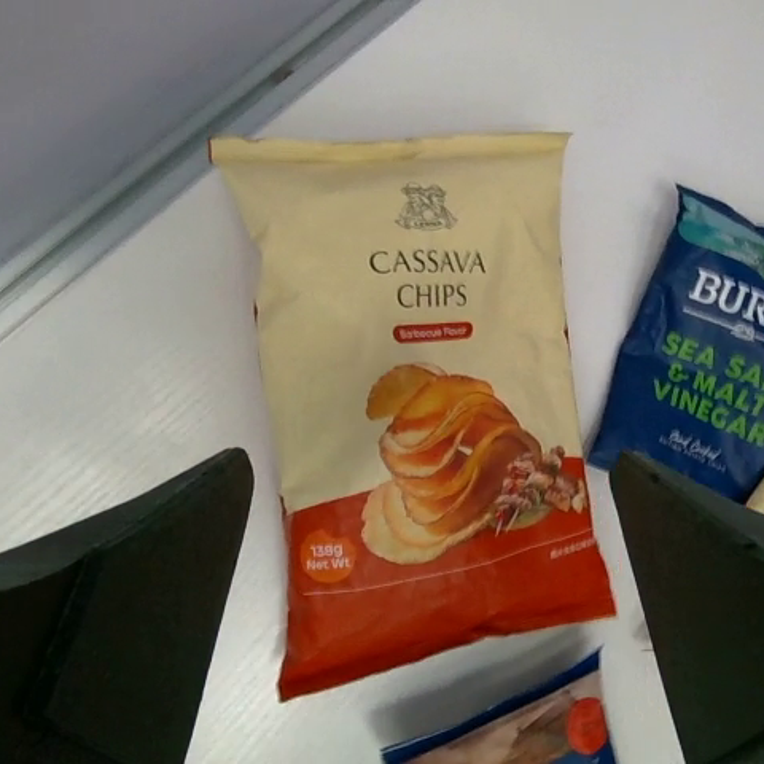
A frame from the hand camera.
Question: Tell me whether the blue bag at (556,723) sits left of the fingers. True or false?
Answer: false

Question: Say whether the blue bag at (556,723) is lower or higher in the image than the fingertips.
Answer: lower

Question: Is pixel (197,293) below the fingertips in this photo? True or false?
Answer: false

